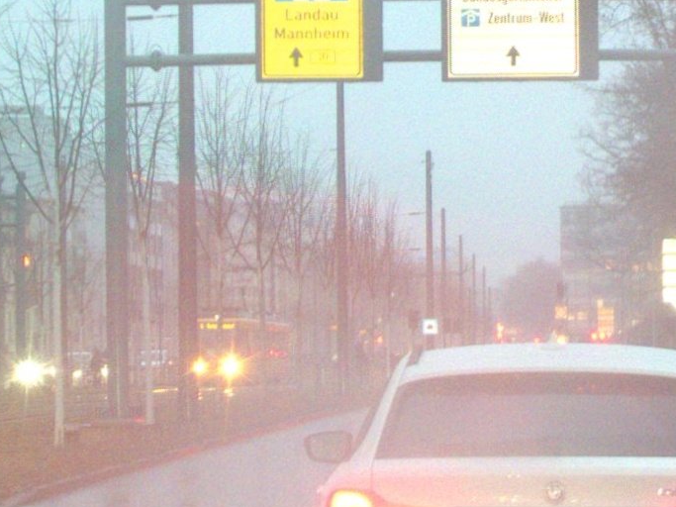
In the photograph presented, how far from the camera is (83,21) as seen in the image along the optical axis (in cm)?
5091

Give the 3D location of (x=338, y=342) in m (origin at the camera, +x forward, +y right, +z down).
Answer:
(11.37, 0.00, 0.30)

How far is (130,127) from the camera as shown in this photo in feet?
167

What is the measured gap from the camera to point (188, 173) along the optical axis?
167 feet

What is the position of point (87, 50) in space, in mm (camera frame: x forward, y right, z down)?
(50844, -3718, -2983)

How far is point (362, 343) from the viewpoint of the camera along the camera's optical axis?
11391 mm

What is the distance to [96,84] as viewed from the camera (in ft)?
153

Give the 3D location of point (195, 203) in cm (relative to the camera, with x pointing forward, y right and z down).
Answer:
(5096, -213, -74)

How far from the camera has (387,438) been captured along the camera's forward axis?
11538 millimetres

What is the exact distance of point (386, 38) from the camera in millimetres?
50940

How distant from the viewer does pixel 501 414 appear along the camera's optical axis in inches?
449

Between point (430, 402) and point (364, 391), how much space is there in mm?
227

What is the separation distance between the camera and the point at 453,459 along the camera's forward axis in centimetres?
1138
